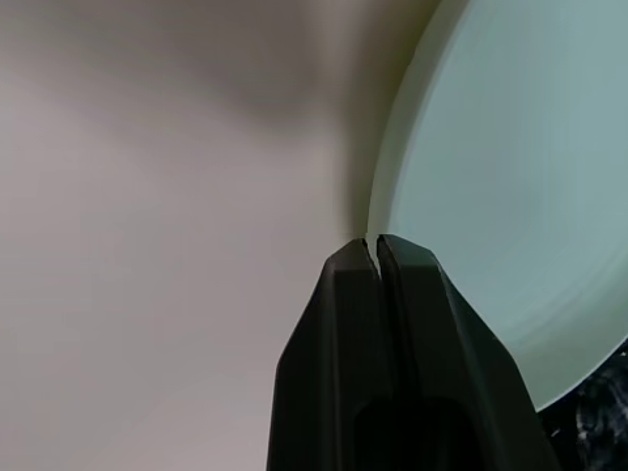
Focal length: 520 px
Does the camera see the spot at pixel 255,192 at a greater distance than the green plate seen at 580,147? Yes or no?
No.
Report the depth value at the spot at pixel 263,198. Measure in cm.
Approximately 14.2 cm.
What's the depth to the spot at pixel 189,192 (cm)?
Approximately 13.1 cm.
What distance is the spot at pixel 480,203 from the camera at (cm)?
Approximately 15.9 cm.
Estimate the camera's range to the spot at pixel 598,50. Measure in cm.
Approximately 15.6 cm.
How far is the spot at pixel 479,118 from where the picture was taken (cm)?
Approximately 13.9 cm.
